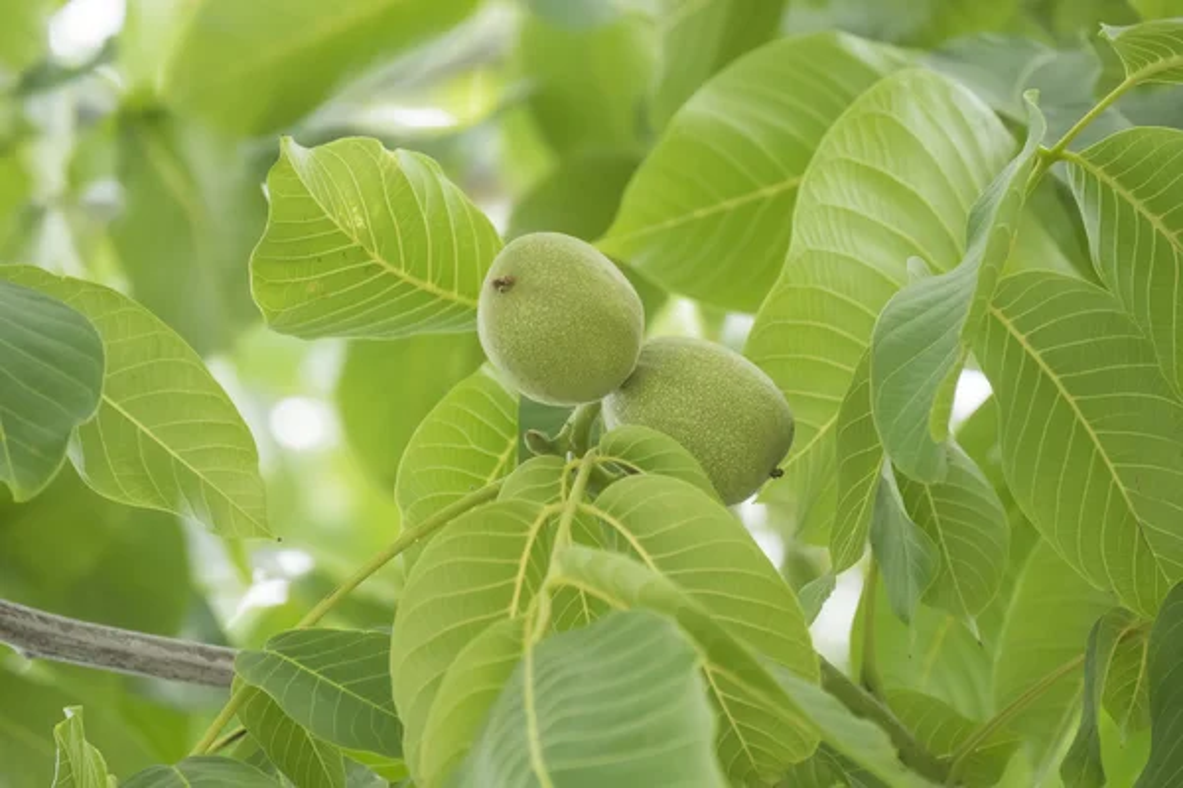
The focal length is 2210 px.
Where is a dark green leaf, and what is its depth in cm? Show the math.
Position in the image: (330, 684)
Endpoints: (247, 651), (401, 725)
Size in the image = √((401 − 247)² + (725 − 651)²) = 171 px
True size ≈ 4.0 cm
Distance = focal length × true size / size in the image = 2210 × 4.0 / 171 = 51.7 cm
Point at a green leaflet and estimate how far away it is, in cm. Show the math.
Position in the image: (868, 243)
Endpoints: (785, 479), (943, 81)
Size in the image = √((943 − 785)² + (479 − 81)²) = 428 px
True size ≈ 11.4 cm
Distance = focal length × true size / size in the image = 2210 × 11.4 / 428 = 58.9 cm
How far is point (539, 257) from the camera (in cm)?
55.3
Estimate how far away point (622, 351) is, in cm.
55.7
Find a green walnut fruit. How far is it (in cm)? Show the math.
Position in the image: (708, 410)
Endpoints: (637, 365), (783, 458)
Size in the image = √((783 − 637)² + (458 − 365)²) = 173 px
True size ≈ 4.4 cm
Distance = focal length × true size / size in the image = 2210 × 4.4 / 173 = 56.2 cm
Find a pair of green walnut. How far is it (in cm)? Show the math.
Position in the image: (616, 363)
Endpoints: (489, 272), (781, 458)
Size in the image = √((781 − 489)² + (458 − 272)²) = 346 px
True size ≈ 8.7 cm
Distance = focal length × true size / size in the image = 2210 × 8.7 / 346 = 55.6 cm
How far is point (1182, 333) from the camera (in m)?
0.518
